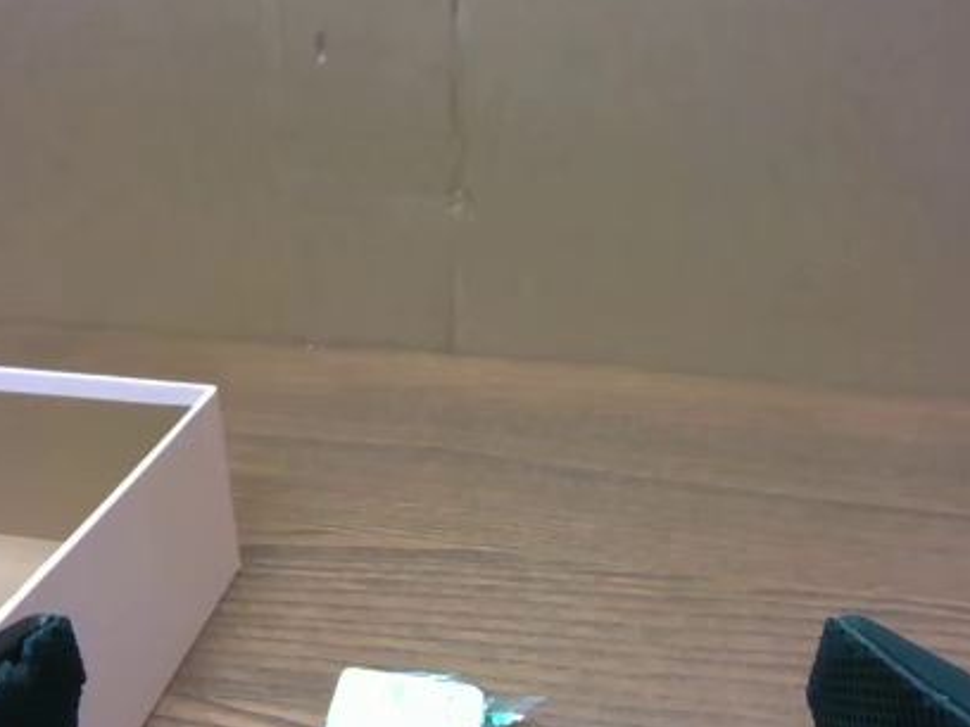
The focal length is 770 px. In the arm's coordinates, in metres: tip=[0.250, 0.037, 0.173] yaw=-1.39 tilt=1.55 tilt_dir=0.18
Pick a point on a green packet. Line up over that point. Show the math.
Green packet: at (412, 723)
Spot straight below the gripper: below the picture
Error right in the picture ~ -0.006 m
Error up in the picture ~ 0.127 m
Picture right, in the arm's axes = (cos(yaw), sin(yaw)) = (cos(-1.39), sin(-1.39)) = (0.180, -0.984)
Picture up, in the arm's axes = (-sin(yaw), cos(yaw)) = (0.984, 0.180)
Move = error right * picture right + error up * picture up = -0.006 * (0.180, -0.984) + 0.127 * (0.984, 0.180) = (0.124, 0.029) m
Goal = tip + move = (0.250, 0.037) + (0.124, 0.029) = (0.374, 0.066) m
Distance to move = sqrt(0.124**2 + 0.029**2) = 0.127 m
Lined up already (within 0.02 m)? 0.127 >= 0.02, so no
